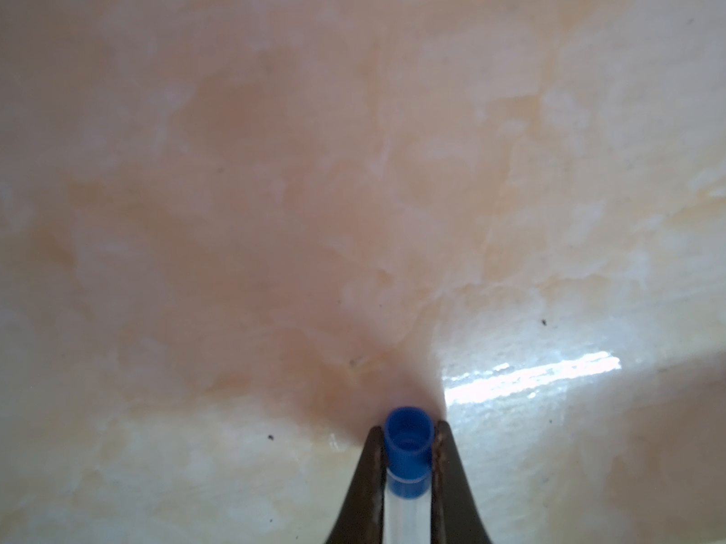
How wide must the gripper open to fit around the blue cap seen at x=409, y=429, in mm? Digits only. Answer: 12
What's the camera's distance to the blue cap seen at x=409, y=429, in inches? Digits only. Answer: 3.6
